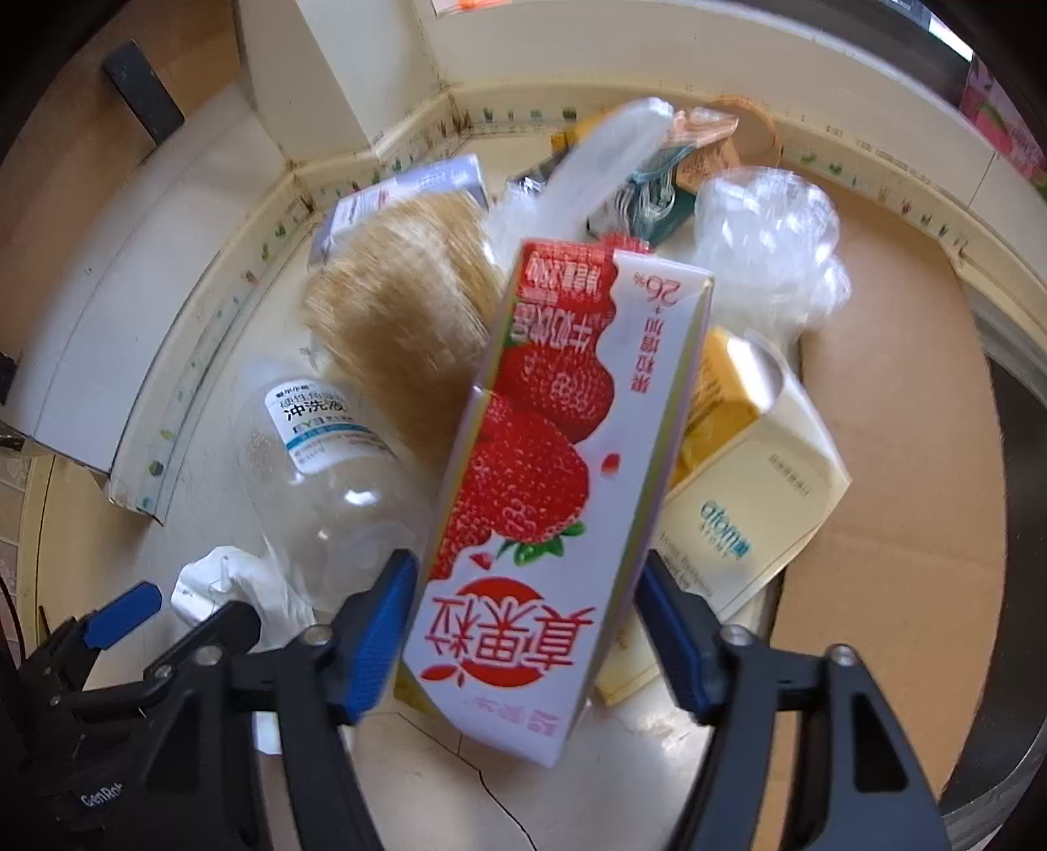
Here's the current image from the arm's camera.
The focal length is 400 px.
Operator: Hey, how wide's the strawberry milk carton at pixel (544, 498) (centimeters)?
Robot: 4.8 cm
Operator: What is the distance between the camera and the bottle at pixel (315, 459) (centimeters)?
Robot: 10.1 cm
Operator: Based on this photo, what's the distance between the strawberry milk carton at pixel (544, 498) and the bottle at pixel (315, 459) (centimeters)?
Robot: 6.4 cm
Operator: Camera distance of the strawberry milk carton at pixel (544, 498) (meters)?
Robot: 0.087 m
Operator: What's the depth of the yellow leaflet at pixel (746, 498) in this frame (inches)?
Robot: 4.6 in
